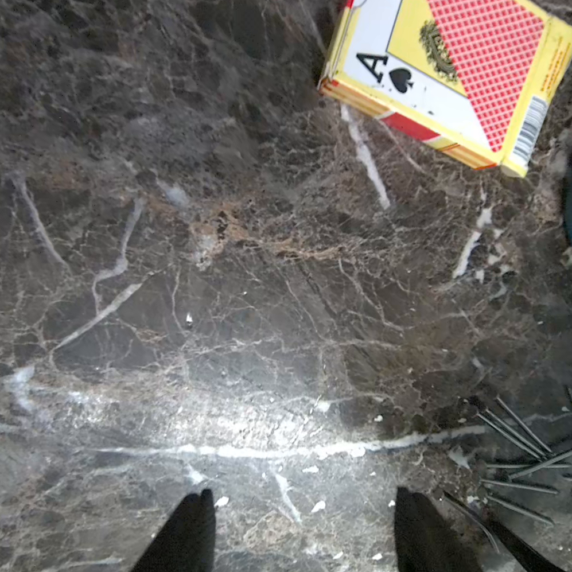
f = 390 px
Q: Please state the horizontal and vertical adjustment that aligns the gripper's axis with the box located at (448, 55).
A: 6.1 cm to the right; 9.8 cm up
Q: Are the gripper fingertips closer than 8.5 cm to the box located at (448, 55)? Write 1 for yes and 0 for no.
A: 0
